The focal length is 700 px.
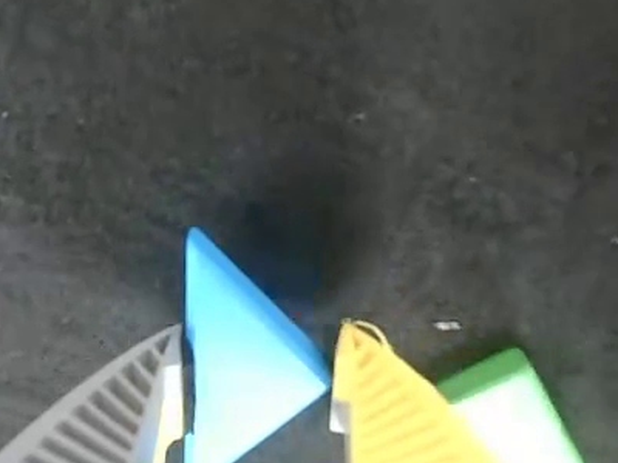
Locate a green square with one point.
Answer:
(519,428)

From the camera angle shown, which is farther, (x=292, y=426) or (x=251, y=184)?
(x=292, y=426)

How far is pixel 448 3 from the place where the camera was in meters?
0.107

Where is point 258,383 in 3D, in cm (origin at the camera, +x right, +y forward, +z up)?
(-0.8, 11.4, -2.5)

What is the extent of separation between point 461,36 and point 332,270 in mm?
44

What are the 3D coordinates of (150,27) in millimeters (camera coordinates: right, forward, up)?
(-24, 105, 31)

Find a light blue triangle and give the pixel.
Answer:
[241, 360]

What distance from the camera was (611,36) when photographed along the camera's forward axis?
11.2 centimetres

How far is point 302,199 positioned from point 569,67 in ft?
0.151

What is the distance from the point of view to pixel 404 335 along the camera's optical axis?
131mm

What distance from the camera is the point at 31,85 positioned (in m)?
0.107

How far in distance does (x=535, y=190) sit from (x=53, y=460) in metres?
0.086

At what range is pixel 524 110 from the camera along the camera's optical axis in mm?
115

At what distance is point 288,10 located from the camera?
10.6 centimetres

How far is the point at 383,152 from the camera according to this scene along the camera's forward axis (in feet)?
0.381

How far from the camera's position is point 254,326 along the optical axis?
110 millimetres

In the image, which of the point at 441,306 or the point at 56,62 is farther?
the point at 441,306
